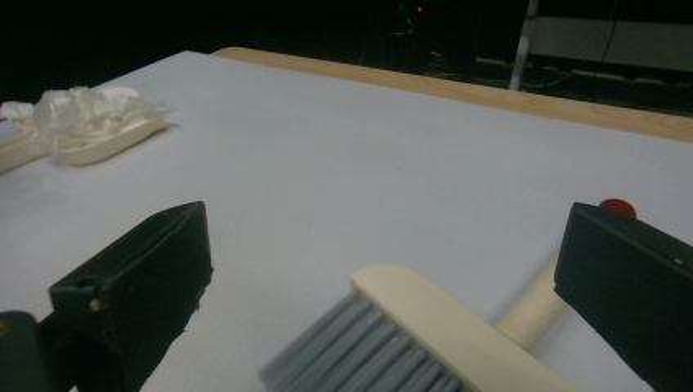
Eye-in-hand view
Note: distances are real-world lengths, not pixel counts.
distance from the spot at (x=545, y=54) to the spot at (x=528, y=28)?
0.136 m
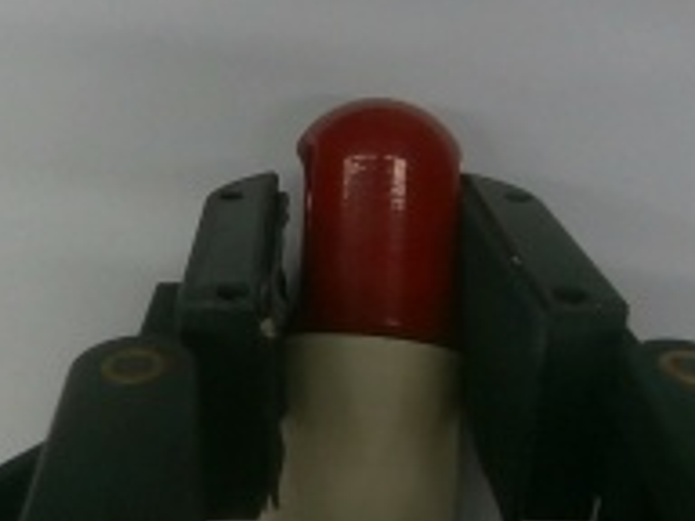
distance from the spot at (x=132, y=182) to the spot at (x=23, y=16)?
0.035 m
